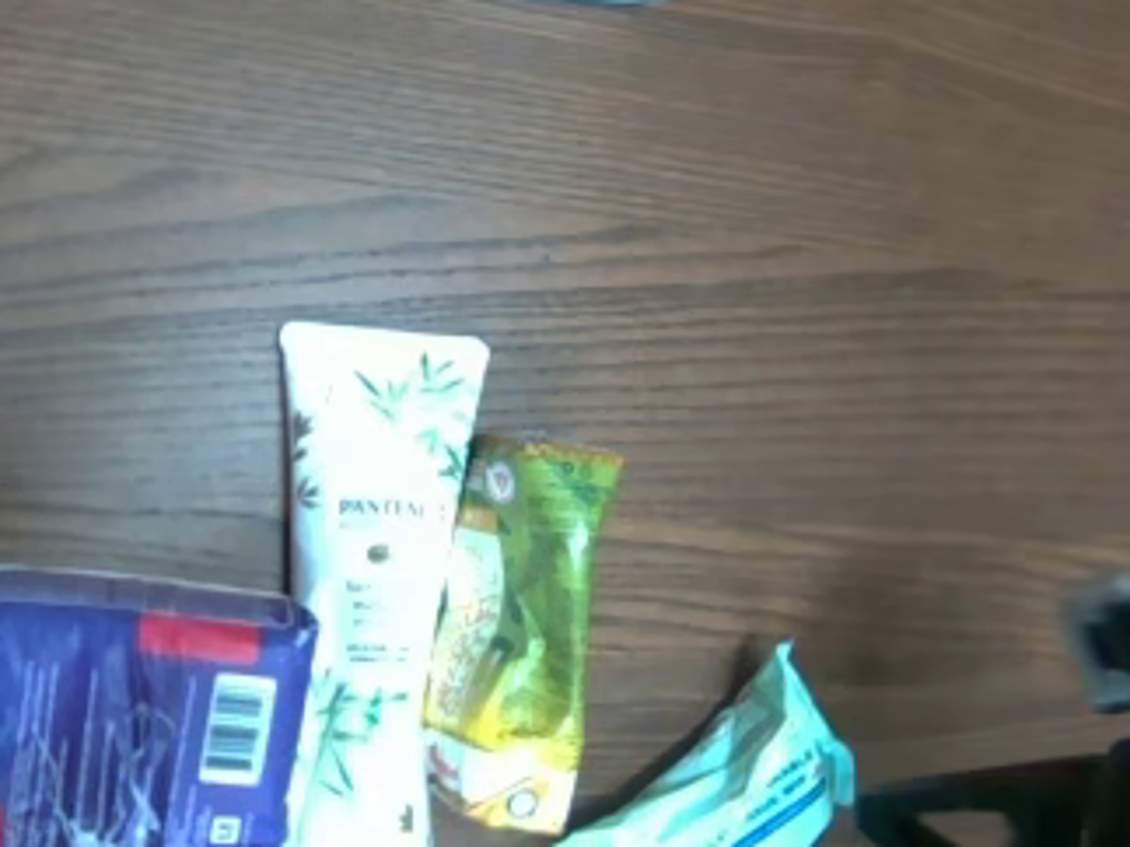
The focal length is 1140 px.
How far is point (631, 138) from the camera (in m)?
0.474
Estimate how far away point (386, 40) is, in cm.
44.4
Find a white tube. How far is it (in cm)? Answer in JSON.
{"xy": [383, 390], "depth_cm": 41.4}
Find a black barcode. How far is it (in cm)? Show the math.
Location: (236, 743)
Opposite edges: (230, 782), (245, 678)
Apparent size = sqrt((245 - 230)^2 + (782 - 678)^2) = 105 px
Actual size ≈ 3.2 cm
Distance = focal length * actual size / apparent size = 1140 * 3.2 / 105 = 34.7 cm
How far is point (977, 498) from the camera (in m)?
0.513
